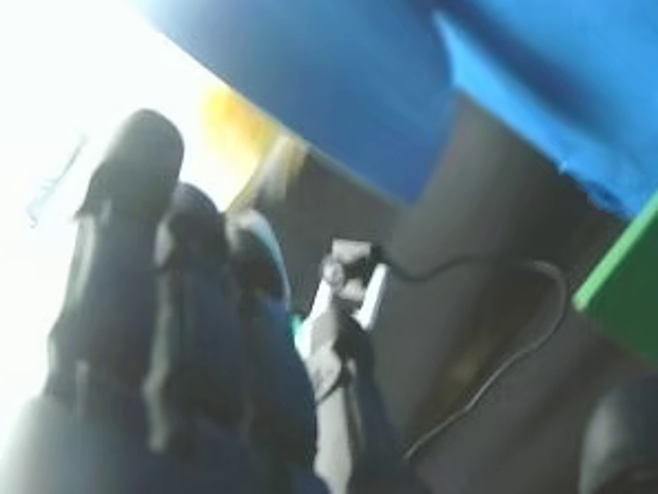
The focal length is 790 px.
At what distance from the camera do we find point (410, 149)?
0.243 m

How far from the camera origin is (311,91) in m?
0.224

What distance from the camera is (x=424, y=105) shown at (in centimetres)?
24.1

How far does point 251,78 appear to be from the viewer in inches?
8.65
